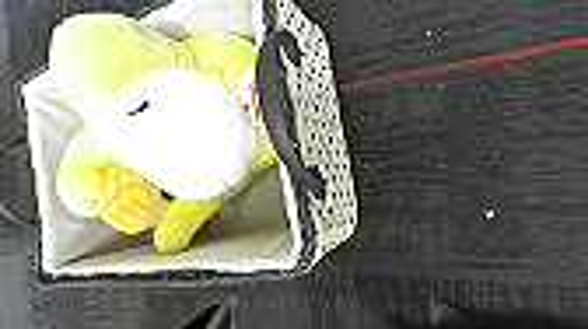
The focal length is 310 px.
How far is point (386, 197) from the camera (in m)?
0.385
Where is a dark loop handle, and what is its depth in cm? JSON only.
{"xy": [274, 92], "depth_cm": 20.9}
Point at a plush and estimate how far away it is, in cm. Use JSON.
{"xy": [169, 141], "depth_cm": 30.1}
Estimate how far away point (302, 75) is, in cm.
31.8
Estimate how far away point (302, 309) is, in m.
0.434
